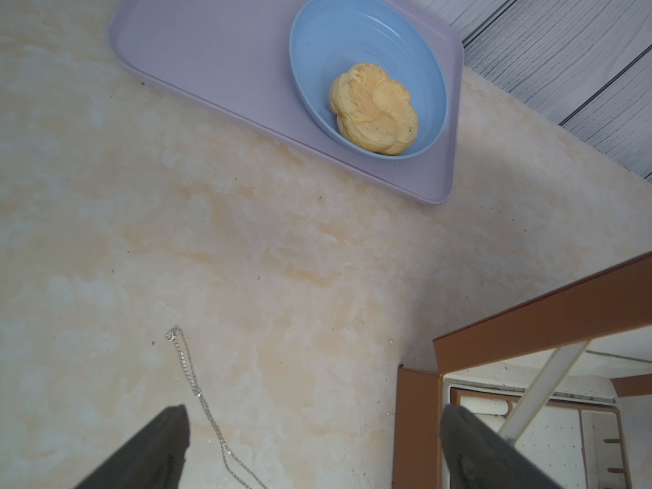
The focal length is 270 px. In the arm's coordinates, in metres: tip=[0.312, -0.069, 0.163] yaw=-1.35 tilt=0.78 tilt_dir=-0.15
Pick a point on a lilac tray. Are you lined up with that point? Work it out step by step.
Lilac tray: pixel (208, 49)
Going straight down, the gripper lands at: (247, 364)
Offset right in the picture ≈ -0.053 m
Offset up in the picture ≈ 0.280 m
Picture right, in the arm's axes = (cos(yaw), sin(yaw)) = (cos(-1.35), sin(-1.35)) = (0.219, -0.976)
Picture up, in the arm's axes = (-sin(yaw), cos(yaw)) = (0.976, 0.219)
Move = offset right · picture right + offset up · picture up = -0.053 · (0.219, -0.976) + 0.280 · (0.976, 0.219) = (0.262, 0.113) m
Goal = tip + move = (0.312, -0.069) + (0.262, 0.113) = (0.574, 0.044) m
Length of the move = √(0.262² + 0.113²) = 0.285 m
Lined up (within 0.02 m)? 0.285 ≥ 0.02, so no
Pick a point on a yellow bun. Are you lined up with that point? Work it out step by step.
Yellow bun: pixel (371, 107)
Going straight down, the gripper lands at: (247, 364)
Offset right in the picture ≈ 0.107 m
Offset up in the picture ≈ 0.230 m
Picture right, in the arm's axes = (cos(yaw), sin(yaw)) = (cos(-1.35), sin(-1.35)) = (0.219, -0.976)
Picture up, in the arm's axes = (-sin(yaw), cos(yaw)) = (0.976, 0.219)
Move = offset right · picture right + offset up · picture up = 0.107 · (0.219, -0.976) + 0.230 · (0.976, 0.219) = (0.248, -0.054) m
Goal = tip + move = (0.312, -0.069) + (0.248, -0.054) = (0.560, -0.123) m
Length of the move = √(0.248² + (-0.054)²) = 0.254 m
Lined up (within 0.02 m)? 0.254 ≥ 0.02, so no
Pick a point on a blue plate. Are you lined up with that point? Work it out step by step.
Blue plate: pixel (344, 33)
Going straight down, the gripper lands at: (247, 364)
Offset right in the picture ≈ 0.094 m
Offset up in the picture ≈ 0.345 m
Picture right, in the arm's axes = (cos(yaw), sin(yaw)) = (cos(-1.35), sin(-1.35)) = (0.219, -0.976)
Picture up, in the arm's axes = (-sin(yaw), cos(yaw)) = (0.976, 0.219)
Move = offset right · picture right + offset up · picture up = 0.094 · (0.219, -0.976) + 0.345 · (0.976, 0.219) = (0.357, -0.016) m
Goal = tip + move = (0.312, -0.069) + (0.357, -0.016) = (0.669, -0.085) m
Length of the move = √(0.357² + (-0.016)²) = 0.357 m
Lined up (within 0.02 m)? 0.357 ≥ 0.02, so no
